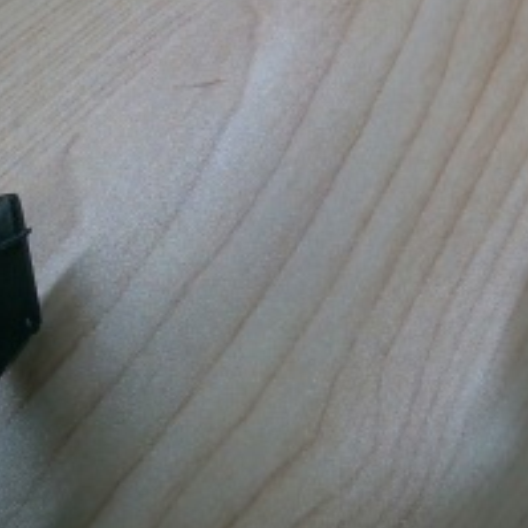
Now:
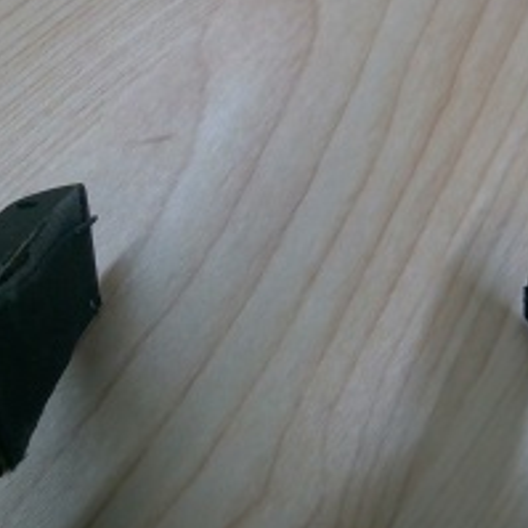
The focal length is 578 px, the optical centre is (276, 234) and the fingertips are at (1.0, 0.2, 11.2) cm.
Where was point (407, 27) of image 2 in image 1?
out of view
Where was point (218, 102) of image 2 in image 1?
[268, 46]
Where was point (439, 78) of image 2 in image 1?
[496, 24]
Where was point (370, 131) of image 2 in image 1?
[424, 76]
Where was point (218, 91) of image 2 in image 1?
[268, 36]
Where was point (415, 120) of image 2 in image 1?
[471, 67]
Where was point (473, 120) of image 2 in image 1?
out of view
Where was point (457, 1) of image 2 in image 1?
out of view
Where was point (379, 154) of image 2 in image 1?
[434, 99]
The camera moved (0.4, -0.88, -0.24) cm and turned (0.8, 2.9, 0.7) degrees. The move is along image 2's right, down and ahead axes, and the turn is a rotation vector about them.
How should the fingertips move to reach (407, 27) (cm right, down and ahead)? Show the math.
In image 1: out of view, so can't triangulate
Depth by eye ≈ 12.8 cm
Right of the camera = (x - centre x) · depth / focal length = (407 - 276) · 12.8 / 578 = 2.9 cm
Down from the camera = (y - centre y) · depth / focal length = (27 - 234) · 12.8 / 578 = -4.6 cm
From the fingertips = (right, down, depth) - fingertips = (2.9, -4.6, 12.8) - (1.0, 0.2, 11.2) = (1.9, -4.8, 1.6) cm
Between the fingers? no
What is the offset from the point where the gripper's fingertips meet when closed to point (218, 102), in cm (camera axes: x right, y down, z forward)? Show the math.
In image 1: (268, 46)
Lens distortion: small
Corrected for the turn = (268, 46) rotated by (-0.8, -2.9, -0.7) degrees = (237, 55)
Parallax in y = 55 - 102 = -47 px
Pixels from centre = 55 - 234 = -179 px
Depth = (focal length · move down - pixels from centre · move ahead) / parallax = (578 · (-0.88) - (-179) · (-0.24)) / (-47) = (-508.64 - 42.96) / (-47) = -551.6 / (-47) = 11.7 cm
Right of the camera = (x - centre x) · depth / focal length = (218 - 276) · 11.7 / 578 = -1.2 cm
Down from the camera = (y - centre y) · depth / focal length = (102 - 234) · 11.7 / 578 = -2.7 cm
From the fingertips = (right, down, depth) - fingertips = (-1.2, -2.7, 11.7) - (1.0, 0.2, 11.2) = (-2.2, -2.9, 0.5) cm
Between the fingers? no
